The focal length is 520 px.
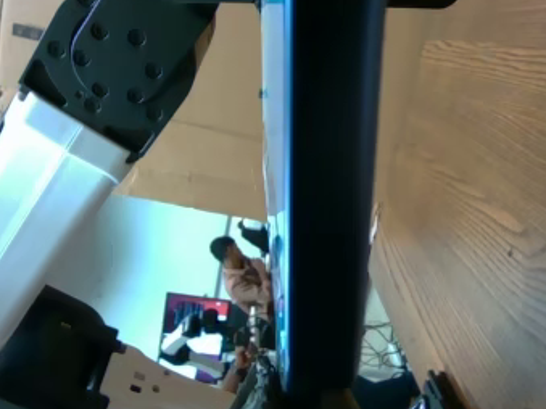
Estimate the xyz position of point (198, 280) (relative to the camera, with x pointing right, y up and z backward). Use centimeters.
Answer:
(-46.4, -48.6, -337.9)

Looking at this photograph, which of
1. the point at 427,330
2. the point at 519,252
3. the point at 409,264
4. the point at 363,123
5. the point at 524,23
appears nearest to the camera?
the point at 363,123

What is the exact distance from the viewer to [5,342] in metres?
0.300

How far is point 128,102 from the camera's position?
0.217 metres

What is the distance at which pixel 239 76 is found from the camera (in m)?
0.848

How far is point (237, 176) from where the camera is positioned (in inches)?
35.10

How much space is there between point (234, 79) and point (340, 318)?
0.812 metres

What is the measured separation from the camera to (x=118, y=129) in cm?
22.9

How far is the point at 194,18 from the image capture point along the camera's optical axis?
20.3 cm

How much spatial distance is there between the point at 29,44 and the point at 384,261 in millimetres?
648

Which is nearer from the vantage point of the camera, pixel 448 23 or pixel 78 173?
pixel 78 173

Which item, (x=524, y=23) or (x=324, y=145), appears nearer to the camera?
(x=324, y=145)

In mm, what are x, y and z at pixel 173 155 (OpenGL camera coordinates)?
(-164, 82, -880)

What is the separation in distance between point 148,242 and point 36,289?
3120 mm

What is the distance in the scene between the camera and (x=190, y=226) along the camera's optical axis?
330.7cm

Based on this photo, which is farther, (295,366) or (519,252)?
(519,252)

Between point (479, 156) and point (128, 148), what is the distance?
463mm

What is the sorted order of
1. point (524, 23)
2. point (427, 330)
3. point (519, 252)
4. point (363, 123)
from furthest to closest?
1. point (427, 330)
2. point (524, 23)
3. point (519, 252)
4. point (363, 123)

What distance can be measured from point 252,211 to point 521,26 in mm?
517

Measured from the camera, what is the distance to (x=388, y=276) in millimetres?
814

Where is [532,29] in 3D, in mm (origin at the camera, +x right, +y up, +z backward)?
(267, 180, -516)

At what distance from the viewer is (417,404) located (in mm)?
574

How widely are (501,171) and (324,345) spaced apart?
510mm
